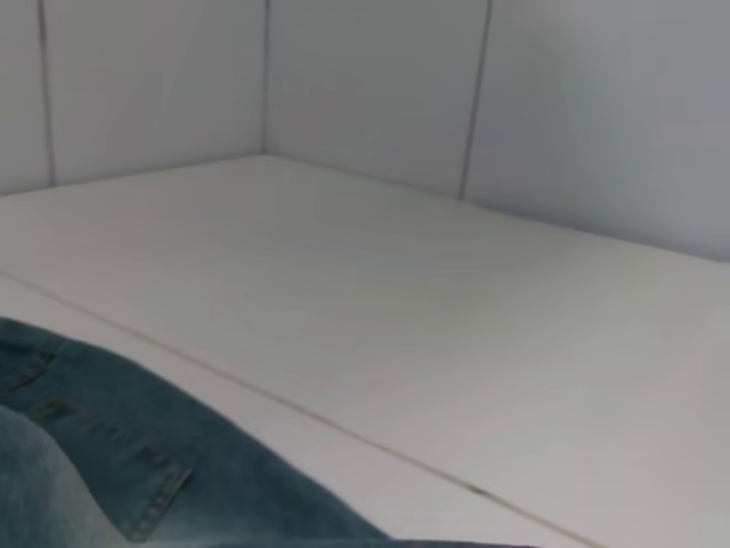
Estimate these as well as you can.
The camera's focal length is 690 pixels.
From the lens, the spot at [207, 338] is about 517 millimetres away.
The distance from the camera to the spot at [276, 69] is 1030 millimetres.
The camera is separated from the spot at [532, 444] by 413 millimetres.
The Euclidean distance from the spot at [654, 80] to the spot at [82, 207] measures 651 millimetres.
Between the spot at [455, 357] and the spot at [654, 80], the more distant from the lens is the spot at [654, 80].
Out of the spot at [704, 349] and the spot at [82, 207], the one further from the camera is the spot at [82, 207].
